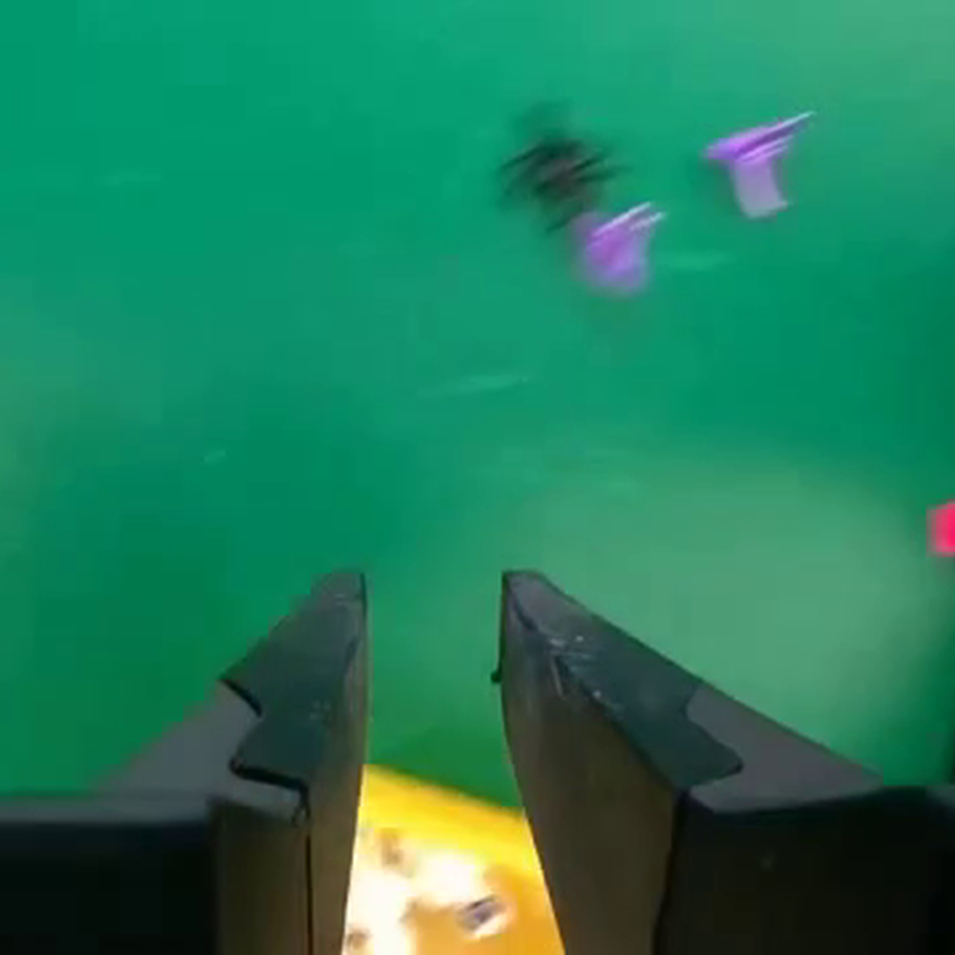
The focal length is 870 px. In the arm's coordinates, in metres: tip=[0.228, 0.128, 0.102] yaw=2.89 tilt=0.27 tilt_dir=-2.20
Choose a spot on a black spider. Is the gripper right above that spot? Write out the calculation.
Black spider: pixel (561, 173)
Where the gripper would land: (367, 499)
Error right in the picture ≈ 0.051 m
Error up in the picture ≈ 0.083 m
Picture right, in the arm's axes = (cos(yaw), sin(yaw)) = (cos(2.89), sin(2.89)) = (-0.969, 0.249)
Picture up, in the arm's axes = (-sin(yaw), cos(yaw)) = (-0.249, -0.969)
Move = error right × picture right + error up × picture up = 0.051 × (-0.969, 0.249) + 0.083 × (-0.249, -0.969) = (-0.070, -0.068) m
Target = tip + move = (0.228, 0.128) + (-0.070, -0.068) = (0.158, 0.060) m
Distance to move = √((-0.070)² + (-0.068)²) = 0.098 m
Lined up (within 0.02 m)? 0.098 ≥ 0.02, so no
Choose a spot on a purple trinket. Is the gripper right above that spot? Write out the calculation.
Purple trinket: pixel (754, 147)
Where the gripper would land: (367, 499)
Error right in the picture ≈ 0.104 m
Error up in the picture ≈ 0.092 m
Picture right, in the arm's axes = (cos(yaw), sin(yaw)) = (cos(2.89), sin(2.89)) = (-0.969, 0.249)
Picture up, in the arm's axes = (-sin(yaw), cos(yaw)) = (-0.249, -0.969)
Move = error right × picture right + error up × picture up = 0.104 × (-0.969, 0.249) + 0.092 × (-0.249, -0.969) = (-0.124, -0.063) m
Target = tip + move = (0.228, 0.128) + (-0.124, -0.063) = (0.104, 0.065) m
Distance to move = √((-0.124)² + (-0.063)²) = 0.139 m
Lined up (within 0.02 m)? 0.139 ≥ 0.02, so no
